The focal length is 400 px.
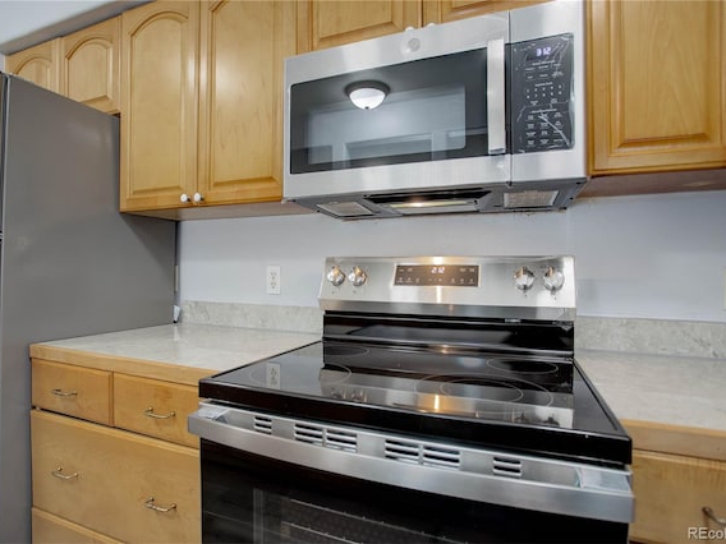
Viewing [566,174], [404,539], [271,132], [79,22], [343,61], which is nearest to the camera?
[404,539]

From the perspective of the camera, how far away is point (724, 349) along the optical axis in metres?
1.10

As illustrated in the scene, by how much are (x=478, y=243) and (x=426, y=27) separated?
665 mm

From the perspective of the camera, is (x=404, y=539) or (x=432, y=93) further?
(x=432, y=93)

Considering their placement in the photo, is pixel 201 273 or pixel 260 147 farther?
pixel 201 273

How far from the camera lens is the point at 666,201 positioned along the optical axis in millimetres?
1162

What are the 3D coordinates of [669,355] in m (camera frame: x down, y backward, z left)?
(0.24, -1.14, -0.87)

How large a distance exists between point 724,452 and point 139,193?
70.4 inches

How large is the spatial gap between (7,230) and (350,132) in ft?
3.64

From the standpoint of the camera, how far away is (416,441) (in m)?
0.68

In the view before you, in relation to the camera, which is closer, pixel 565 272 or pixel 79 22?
pixel 565 272

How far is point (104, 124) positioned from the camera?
1.53 meters

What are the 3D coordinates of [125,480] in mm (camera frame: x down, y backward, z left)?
(590, -1123, 669)

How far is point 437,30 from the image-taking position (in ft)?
3.29

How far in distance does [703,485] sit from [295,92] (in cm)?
124

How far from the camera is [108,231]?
1.56 m

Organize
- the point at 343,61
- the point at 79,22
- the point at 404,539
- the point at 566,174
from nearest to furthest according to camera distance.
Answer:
the point at 404,539, the point at 566,174, the point at 343,61, the point at 79,22

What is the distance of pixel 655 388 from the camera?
0.84 meters

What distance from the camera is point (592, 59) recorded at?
97cm

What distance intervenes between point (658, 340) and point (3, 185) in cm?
203

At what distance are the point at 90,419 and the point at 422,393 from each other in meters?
1.04

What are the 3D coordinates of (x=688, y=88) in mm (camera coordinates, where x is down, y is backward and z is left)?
(-413, -900, -733)

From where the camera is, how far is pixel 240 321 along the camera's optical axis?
67.4 inches
